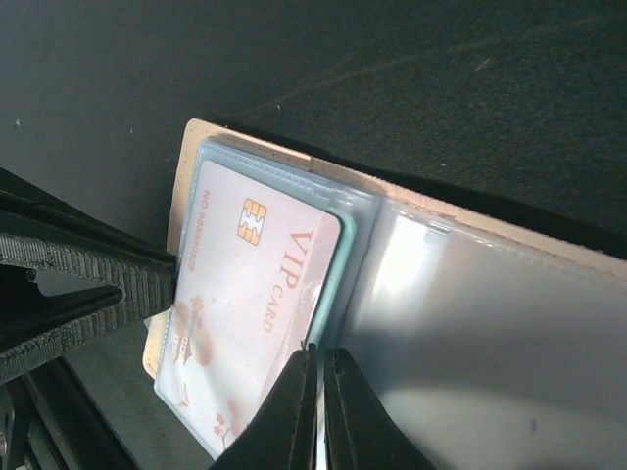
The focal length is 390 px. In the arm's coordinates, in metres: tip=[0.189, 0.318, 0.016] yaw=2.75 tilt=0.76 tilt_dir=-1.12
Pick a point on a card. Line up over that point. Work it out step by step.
Card: at (260, 247)
Where the gripper would land: (323, 368)
Offset right in the image ≈ -0.017 m
Offset up in the image ≈ 0.030 m
Image right, in the arm's axes = (cos(yaw), sin(yaw)) = (cos(2.75), sin(2.75)) = (-0.924, 0.382)
Image up, in the arm's axes = (-sin(yaw), cos(yaw)) = (-0.382, -0.924)
Move = offset right × image right + offset up × image up = -0.017 × (-0.924, 0.382) + 0.030 × (-0.382, -0.924) = (0.004, -0.034) m
Goal = tip + move = (0.189, 0.318) + (0.004, -0.034) = (0.193, 0.284) m
Distance to move = √(0.004² + (-0.034)²) = 0.034 m
Lined up to begin with (within 0.02 m)? 0.034 ≥ 0.02, so no
